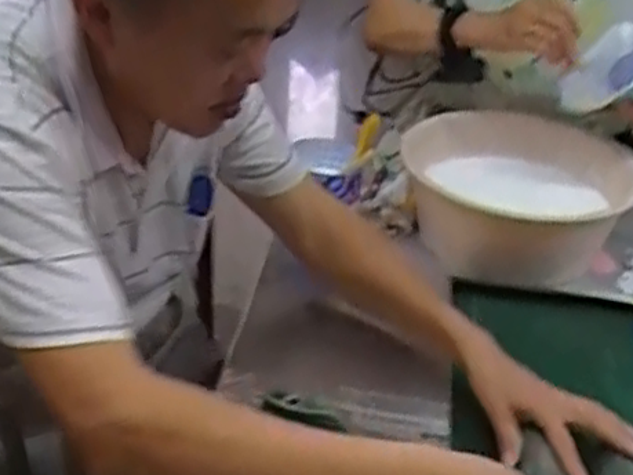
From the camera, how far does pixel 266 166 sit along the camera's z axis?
96.0cm

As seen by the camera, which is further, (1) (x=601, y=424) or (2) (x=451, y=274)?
(2) (x=451, y=274)

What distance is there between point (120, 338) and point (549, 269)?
630 mm

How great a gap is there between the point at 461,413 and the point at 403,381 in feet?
0.425

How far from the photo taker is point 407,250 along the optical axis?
3.761 ft

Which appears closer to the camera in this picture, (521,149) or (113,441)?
(113,441)

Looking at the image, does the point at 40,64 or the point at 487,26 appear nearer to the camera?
the point at 40,64

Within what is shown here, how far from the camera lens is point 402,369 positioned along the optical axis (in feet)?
3.205

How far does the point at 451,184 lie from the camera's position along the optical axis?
1199mm

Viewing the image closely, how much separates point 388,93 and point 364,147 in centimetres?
45.1

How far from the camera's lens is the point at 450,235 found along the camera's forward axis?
1130mm

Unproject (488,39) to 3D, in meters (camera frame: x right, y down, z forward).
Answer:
(0.238, -0.274, 1.199)

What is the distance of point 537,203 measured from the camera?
117.8 cm

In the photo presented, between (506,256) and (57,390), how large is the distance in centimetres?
64.1

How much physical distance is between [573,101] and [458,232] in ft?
0.712

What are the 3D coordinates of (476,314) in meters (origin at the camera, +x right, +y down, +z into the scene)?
(0.201, 0.096, 1.090)

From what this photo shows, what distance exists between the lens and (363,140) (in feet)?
3.600

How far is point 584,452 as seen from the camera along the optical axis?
837mm

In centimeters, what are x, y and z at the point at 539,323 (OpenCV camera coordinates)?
(27.3, 10.5, 106.3)

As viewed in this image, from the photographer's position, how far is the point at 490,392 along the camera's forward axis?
896 millimetres

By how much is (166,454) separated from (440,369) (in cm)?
40.6

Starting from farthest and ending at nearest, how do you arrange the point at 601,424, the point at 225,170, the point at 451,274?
the point at 451,274
the point at 225,170
the point at 601,424

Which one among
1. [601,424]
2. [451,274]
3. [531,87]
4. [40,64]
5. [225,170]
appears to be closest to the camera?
[40,64]
